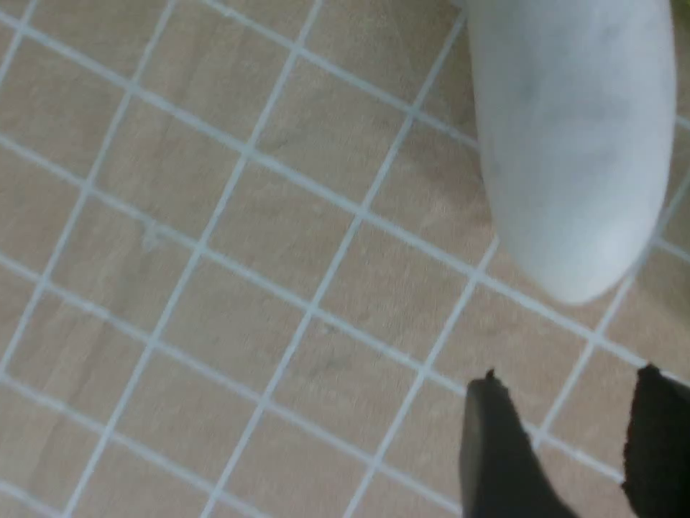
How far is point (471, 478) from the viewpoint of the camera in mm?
84

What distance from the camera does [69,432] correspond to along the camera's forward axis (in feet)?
0.811

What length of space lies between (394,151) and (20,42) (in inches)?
5.68

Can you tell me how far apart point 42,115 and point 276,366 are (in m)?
0.128

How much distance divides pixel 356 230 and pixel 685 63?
128 millimetres

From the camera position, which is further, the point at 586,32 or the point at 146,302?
the point at 146,302

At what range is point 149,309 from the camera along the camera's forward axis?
24.4 centimetres

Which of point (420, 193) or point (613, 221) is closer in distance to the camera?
point (613, 221)

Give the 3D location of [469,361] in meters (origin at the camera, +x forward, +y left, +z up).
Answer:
(0.243, -0.046, -0.038)

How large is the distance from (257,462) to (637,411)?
0.557ft

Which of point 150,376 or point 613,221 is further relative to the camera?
point 150,376

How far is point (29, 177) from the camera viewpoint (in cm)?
24.2

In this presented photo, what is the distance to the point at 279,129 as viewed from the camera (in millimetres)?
239

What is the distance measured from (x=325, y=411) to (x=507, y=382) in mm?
68

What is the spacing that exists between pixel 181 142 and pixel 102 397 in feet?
0.334

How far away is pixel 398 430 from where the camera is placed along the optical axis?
0.805ft

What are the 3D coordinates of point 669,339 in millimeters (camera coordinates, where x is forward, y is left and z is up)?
(242, -117, -29)

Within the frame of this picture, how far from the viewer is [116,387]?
0.806 ft

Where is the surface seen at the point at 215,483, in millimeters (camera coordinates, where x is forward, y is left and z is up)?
(248, 50, -86)

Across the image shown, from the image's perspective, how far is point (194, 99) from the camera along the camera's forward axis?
23.9 cm

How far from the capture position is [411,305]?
0.242 meters
